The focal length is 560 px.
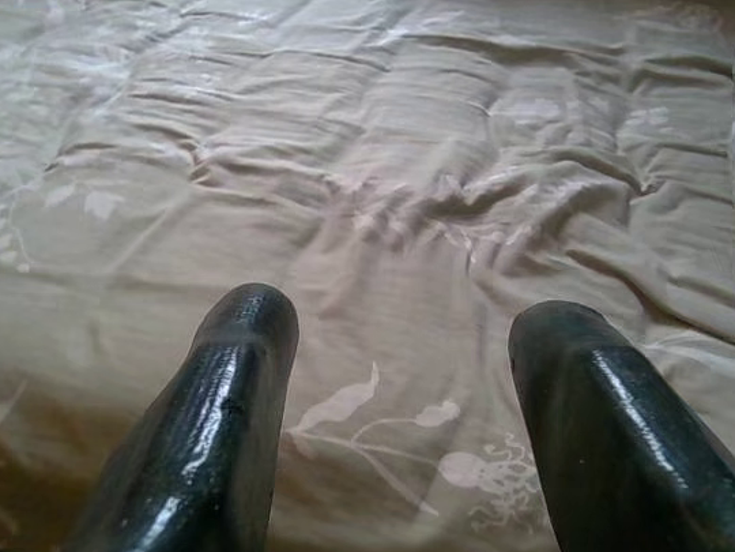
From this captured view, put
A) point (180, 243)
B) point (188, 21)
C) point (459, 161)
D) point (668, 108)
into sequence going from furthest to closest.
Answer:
point (188, 21) → point (668, 108) → point (459, 161) → point (180, 243)

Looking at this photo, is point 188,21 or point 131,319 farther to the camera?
point 188,21

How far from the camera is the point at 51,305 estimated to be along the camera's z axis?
41.2cm

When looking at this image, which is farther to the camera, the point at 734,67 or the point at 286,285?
the point at 734,67

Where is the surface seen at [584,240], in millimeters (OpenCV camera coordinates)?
(188, -30, 472)

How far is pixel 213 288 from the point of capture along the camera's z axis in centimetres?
42.6

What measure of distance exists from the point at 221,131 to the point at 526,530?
459mm

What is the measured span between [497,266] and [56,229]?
1.223 ft

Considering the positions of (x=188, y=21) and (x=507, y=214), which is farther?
(x=188, y=21)

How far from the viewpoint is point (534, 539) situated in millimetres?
315

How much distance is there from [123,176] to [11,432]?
247 mm

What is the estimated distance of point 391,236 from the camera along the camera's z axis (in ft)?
1.529

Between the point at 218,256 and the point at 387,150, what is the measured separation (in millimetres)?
206

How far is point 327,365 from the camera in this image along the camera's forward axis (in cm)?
38.0

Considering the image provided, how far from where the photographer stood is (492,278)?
439mm

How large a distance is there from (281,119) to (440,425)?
14.84 inches

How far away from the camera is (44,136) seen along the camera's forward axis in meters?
0.551

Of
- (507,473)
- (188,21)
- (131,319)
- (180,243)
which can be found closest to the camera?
(507,473)

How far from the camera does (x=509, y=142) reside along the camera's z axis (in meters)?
0.570

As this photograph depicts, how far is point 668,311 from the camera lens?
0.419 meters

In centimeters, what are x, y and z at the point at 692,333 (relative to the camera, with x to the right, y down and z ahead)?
(24.3, 4.3, 40.5)

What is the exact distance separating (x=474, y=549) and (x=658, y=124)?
0.503m

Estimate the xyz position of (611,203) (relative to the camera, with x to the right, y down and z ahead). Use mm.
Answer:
(228, -67, 509)
